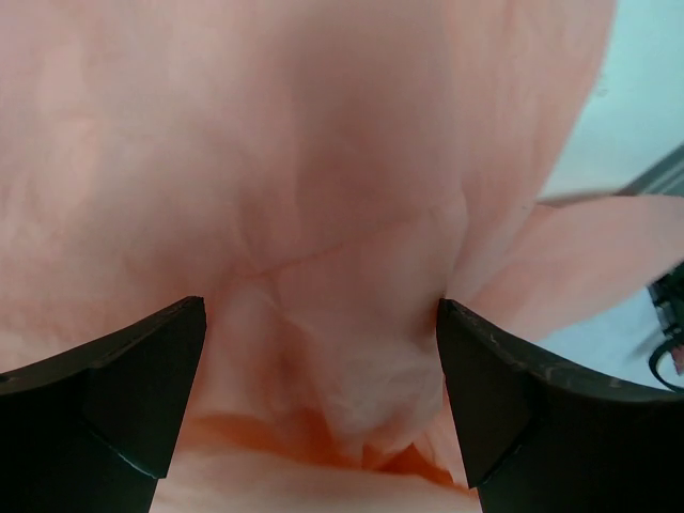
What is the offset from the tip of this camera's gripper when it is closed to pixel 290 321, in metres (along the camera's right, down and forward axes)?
(-0.012, 0.007, 0.015)

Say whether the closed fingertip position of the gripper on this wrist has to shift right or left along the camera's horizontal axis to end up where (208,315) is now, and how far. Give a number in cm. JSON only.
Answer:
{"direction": "left", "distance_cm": 4.4}

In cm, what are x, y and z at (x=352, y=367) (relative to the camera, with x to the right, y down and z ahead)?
(0.7, 4.1, 16.2)

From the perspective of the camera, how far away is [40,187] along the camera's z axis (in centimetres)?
14.7

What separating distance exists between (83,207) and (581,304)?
0.712ft

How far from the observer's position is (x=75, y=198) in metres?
0.15

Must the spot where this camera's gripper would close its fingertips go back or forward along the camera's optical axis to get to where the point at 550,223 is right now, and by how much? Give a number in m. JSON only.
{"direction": "forward", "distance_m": 0.044}

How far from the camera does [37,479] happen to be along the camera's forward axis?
0.227 ft

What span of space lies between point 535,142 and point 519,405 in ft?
0.41

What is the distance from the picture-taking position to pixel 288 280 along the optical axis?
0.16 m

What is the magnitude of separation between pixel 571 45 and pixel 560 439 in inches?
6.14

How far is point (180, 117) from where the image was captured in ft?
0.47

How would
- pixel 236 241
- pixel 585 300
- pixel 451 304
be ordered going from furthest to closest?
pixel 585 300
pixel 236 241
pixel 451 304

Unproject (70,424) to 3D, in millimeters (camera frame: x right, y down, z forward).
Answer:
(-48, 30, 75)

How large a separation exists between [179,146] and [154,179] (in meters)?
0.01

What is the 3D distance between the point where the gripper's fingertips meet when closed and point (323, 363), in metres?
0.03

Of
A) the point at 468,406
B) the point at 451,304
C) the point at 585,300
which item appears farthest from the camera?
the point at 585,300

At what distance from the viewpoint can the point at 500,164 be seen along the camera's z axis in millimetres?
167

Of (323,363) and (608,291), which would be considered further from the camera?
(608,291)

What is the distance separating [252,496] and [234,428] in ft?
0.09

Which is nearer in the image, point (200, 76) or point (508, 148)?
point (200, 76)

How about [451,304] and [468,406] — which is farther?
[451,304]

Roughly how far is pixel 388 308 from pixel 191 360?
0.07 metres

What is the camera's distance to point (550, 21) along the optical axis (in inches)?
6.11

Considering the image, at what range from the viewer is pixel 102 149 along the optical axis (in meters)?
0.14

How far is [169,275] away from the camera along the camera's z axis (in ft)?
0.53

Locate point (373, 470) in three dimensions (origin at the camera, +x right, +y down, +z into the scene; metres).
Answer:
(0.017, 0.092, 0.183)
